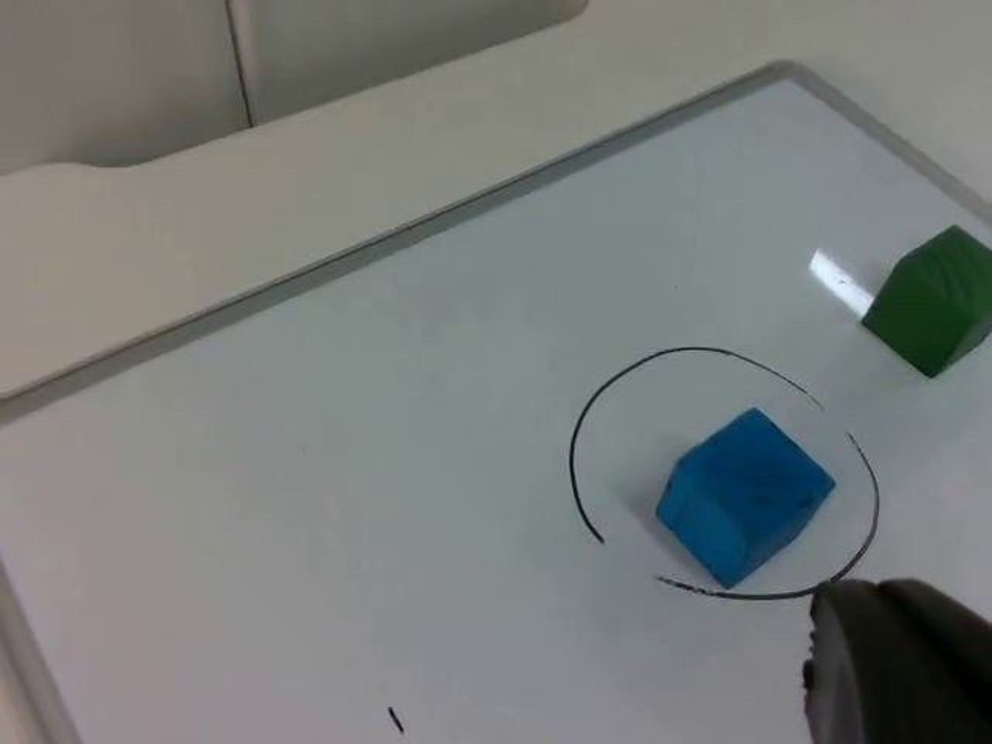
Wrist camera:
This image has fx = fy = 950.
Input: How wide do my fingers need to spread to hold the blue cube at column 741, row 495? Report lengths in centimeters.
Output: Something like 6.6cm.
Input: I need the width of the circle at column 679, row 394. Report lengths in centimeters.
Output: About 14.6cm across.
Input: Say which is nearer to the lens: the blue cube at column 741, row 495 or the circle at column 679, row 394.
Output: It looks like the blue cube is nearer.
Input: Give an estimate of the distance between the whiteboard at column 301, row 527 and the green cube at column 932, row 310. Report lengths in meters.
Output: It's about 0.329m.
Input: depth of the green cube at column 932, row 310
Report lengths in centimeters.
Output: It's about 48.4cm away.
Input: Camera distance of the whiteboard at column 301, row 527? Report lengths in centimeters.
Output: 43.1cm.
